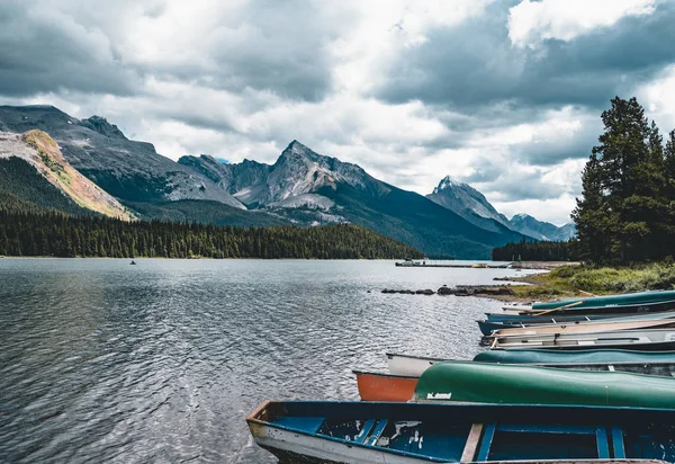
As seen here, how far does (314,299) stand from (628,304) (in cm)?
4284

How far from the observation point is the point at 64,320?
140ft

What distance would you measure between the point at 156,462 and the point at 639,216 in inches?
2925

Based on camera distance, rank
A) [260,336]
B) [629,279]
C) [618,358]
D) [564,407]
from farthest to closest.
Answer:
[629,279] > [260,336] > [618,358] > [564,407]

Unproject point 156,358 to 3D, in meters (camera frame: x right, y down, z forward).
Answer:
(-11.71, 8.21, 29.52)

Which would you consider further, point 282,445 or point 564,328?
point 564,328

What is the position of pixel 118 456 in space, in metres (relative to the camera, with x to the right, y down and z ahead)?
(-7.50, 7.69, 15.60)

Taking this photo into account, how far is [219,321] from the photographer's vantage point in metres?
45.2

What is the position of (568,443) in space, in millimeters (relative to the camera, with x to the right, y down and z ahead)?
(5452, 4975, 10734)

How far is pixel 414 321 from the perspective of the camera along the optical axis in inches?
1869

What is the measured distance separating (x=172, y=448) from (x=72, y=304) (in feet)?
148

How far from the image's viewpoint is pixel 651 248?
6988 centimetres

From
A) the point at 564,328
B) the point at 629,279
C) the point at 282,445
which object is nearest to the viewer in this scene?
the point at 282,445

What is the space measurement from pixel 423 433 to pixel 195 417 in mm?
11362

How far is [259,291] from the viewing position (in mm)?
78562

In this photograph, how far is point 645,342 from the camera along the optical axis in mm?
22547

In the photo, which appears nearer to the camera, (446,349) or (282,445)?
(282,445)

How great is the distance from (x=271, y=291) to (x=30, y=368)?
5364 cm

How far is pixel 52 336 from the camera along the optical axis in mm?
35031

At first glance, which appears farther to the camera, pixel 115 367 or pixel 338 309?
pixel 338 309

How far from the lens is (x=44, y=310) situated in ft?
158

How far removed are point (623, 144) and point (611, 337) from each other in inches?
2303

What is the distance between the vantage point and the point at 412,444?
12.1 m
